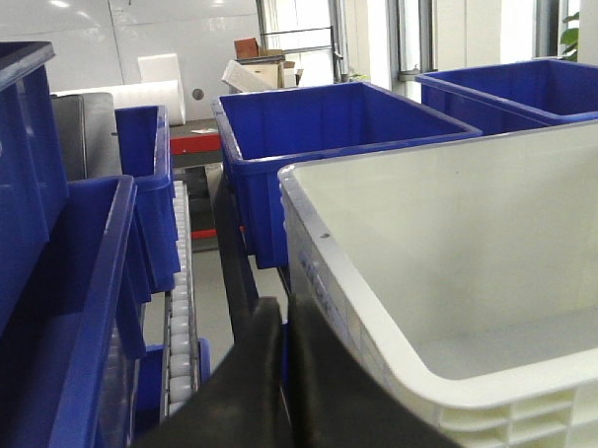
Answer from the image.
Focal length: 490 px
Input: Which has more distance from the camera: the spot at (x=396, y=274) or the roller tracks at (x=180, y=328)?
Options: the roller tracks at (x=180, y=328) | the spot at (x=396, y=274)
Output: the roller tracks at (x=180, y=328)
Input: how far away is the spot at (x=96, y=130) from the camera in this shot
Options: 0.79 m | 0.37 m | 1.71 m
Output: 0.79 m
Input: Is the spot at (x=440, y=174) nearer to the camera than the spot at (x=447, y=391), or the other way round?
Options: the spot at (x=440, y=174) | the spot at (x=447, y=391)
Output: the spot at (x=447, y=391)
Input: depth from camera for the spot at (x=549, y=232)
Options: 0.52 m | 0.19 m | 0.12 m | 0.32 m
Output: 0.52 m
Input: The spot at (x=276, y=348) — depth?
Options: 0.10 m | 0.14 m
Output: 0.10 m
